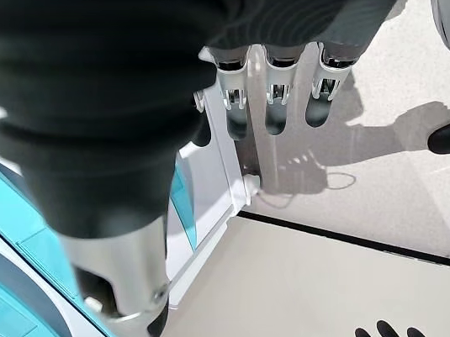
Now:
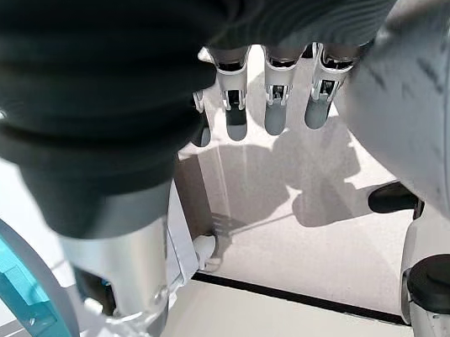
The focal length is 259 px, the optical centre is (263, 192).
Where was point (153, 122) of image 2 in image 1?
on the gripper
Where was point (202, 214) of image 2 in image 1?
[250, 155]
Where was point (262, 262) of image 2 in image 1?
[304, 202]
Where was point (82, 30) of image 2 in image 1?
on the gripper
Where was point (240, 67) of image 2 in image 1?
on the gripper
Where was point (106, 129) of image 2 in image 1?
on the gripper
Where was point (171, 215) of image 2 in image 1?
[222, 152]
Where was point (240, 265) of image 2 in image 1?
[283, 205]
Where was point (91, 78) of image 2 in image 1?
on the gripper
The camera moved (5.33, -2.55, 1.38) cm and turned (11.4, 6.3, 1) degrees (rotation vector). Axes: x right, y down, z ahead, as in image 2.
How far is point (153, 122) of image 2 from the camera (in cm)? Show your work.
In image 1: it moves with the camera, so can't triangulate
Depth ~ 5.3 cm
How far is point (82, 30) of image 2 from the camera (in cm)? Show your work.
In image 1: it moves with the camera, so can't triangulate
Depth ~ 3.8 cm
